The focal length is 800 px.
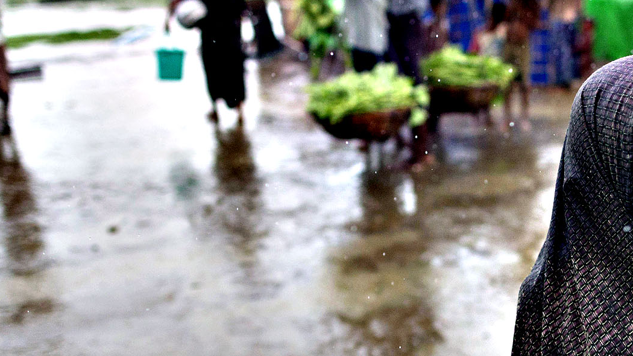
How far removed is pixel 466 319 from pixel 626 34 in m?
9.76

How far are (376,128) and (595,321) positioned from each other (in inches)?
210

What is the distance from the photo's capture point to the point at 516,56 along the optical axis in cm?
909

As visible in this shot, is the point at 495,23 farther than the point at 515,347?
Yes

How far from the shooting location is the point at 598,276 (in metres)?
1.23

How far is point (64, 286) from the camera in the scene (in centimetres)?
513

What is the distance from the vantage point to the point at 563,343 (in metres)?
1.28

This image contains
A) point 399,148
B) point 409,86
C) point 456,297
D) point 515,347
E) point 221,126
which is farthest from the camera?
point 221,126

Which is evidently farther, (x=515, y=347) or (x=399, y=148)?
(x=399, y=148)

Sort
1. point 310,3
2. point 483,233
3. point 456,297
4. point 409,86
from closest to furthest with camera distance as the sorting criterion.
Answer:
1. point 456,297
2. point 483,233
3. point 409,86
4. point 310,3

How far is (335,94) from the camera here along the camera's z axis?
21.9ft

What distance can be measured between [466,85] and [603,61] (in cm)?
728

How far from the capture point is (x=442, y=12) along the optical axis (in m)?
12.0

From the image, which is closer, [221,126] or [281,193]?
[281,193]

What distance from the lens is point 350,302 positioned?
458cm

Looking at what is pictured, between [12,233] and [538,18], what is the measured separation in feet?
19.8

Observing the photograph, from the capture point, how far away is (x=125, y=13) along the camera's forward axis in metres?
42.7

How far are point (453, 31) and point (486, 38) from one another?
8.88 ft

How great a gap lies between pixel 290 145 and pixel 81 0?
66274 mm

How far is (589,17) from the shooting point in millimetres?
13323

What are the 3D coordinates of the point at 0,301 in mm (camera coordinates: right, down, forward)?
(-1847, 740, 4963)

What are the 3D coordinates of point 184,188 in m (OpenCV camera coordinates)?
(-1.13, 0.10, 7.19)

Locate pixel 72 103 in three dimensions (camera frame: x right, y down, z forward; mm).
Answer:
(-3561, -1076, 12498)
